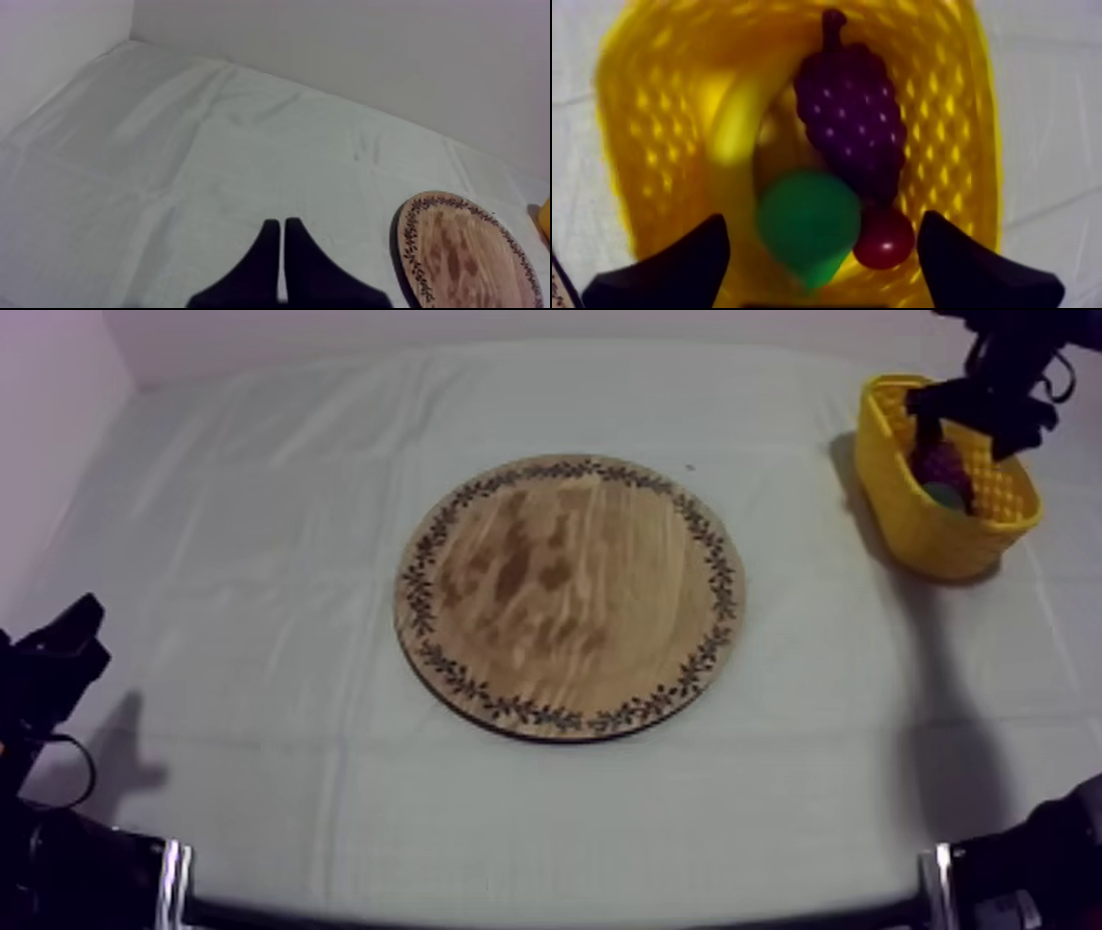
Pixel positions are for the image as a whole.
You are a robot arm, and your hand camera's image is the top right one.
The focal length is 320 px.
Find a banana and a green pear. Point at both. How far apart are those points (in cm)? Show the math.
Banana: pixel (734, 123), depth ≈ 17.0 cm
Green pear: pixel (807, 220), depth ≈ 16.6 cm
Offset in the image plane ≈ 6.6 cm
Depth offset = 17.0 − 16.6 = 0.4 cm
Total distance = √(offset in the image plane² + depth offset²) = √(6.6² + 0.4²) = 6.6 cm
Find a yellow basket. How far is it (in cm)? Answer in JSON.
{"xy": [650, 123], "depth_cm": 12.7}
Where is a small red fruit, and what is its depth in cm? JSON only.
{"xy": [884, 239], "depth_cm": 17.8}
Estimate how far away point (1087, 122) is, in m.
0.287
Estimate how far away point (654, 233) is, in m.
0.124
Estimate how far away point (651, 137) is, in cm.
12.7
